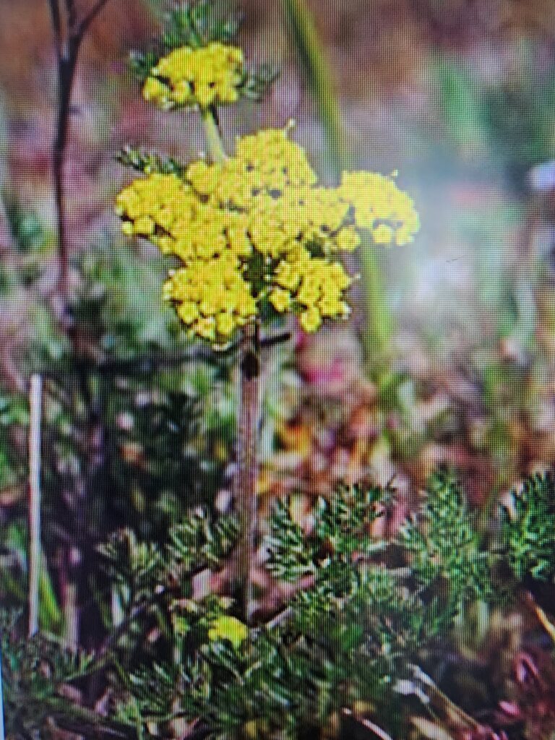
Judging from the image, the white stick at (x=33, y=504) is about 3 inches long.
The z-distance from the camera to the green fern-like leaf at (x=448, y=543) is 14 inches.
